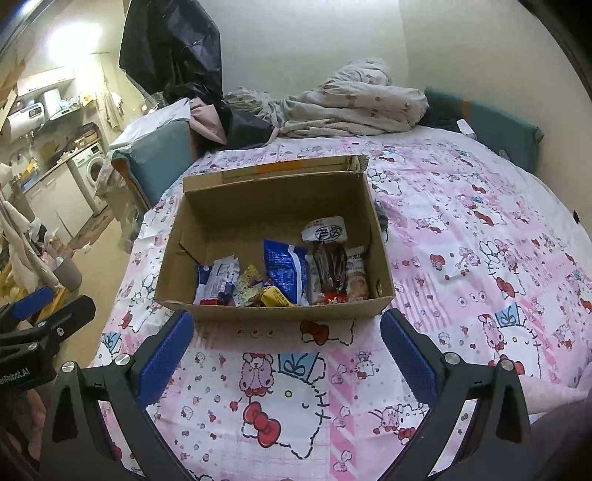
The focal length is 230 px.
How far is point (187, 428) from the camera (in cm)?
19.1
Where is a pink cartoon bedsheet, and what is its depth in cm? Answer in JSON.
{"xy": [467, 211], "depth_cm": 39.6}
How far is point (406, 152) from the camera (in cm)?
66.8
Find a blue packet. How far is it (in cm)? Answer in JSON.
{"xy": [284, 259], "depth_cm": 29.9}
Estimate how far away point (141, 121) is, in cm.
84.7
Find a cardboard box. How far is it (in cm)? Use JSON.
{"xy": [226, 214], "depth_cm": 38.0}
